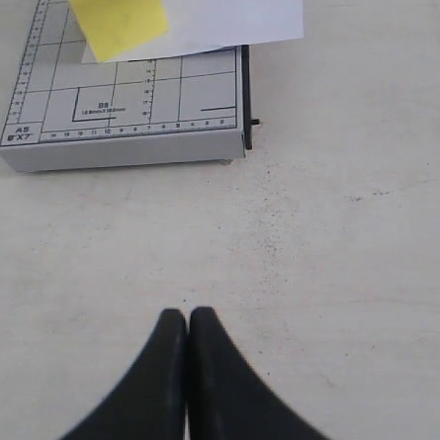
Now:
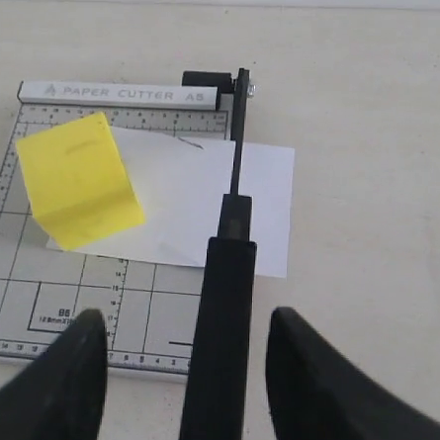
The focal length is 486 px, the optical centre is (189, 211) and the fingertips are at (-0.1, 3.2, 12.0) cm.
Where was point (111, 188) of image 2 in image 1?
out of view
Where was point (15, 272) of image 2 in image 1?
[55, 84]
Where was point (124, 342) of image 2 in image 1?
[159, 116]
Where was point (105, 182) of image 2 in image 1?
out of view
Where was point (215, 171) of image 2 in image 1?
out of view
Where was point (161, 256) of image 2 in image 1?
[186, 50]
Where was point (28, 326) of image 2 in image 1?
[72, 119]
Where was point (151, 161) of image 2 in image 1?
out of view
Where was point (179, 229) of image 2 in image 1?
[200, 28]
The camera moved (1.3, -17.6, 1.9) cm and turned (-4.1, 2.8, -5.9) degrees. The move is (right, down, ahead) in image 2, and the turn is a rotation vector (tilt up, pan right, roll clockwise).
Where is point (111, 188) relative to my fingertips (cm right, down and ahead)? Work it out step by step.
Same point in image 1: out of view, so can't triangulate
Estimated depth ≈ 29.7 cm
Right of the camera = (x − centre x) × depth ÷ focal length = (111 − 189) × 29.7 ÷ 486 = -4.8 cm
Down from the camera = (y − centre y) × depth ÷ focal length = (188 − 211) × 29.7 ÷ 486 = -1.4 cm
From the fingertips = (right, down, depth) − fingertips = (-4.8, -1.4, 29.7) − (-0.1, 3.2, 12.0) = (-4.7, -4.6, 17.7) cm
Between the fingers? no
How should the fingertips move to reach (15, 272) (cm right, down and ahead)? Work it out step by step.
Same point in image 1: (55, 84)
Lens distortion: small
Without the rotation = (55, 84) rotated by (4.1, -2.8, 5.9) degrees = (42, 29)
Disparity in y = 29 − 272 = -243 px
Pixels from centre = 29 − 211 = -182 px
Depth = (focal length × move down − pixels from centre × move ahead) ÷ disparity = (486 × (-17.6) − (-182) × 1.9) ÷ (-243) = (-8553.6 − (-345.8)) ÷ (-243) = -8207.8 ÷ (-243) = 33.8 cm
Right of the camera = (x − centre x) × depth ÷ focal length = (15 − 189) × 33.8 ÷ 486 = -12.1 cm
Down from the camera = (y − centre y) × depth ÷ focal length = (272 − 211) × 33.8 ÷ 486 = 4.2 cm
From the fingertips = (right, down, depth) − fingertips = (-12.1, 4.2, 33.8) − (-0.1, 3.2, 12.0) = (-12.0, 1.0, 21.8) cm
Between the fingers? no
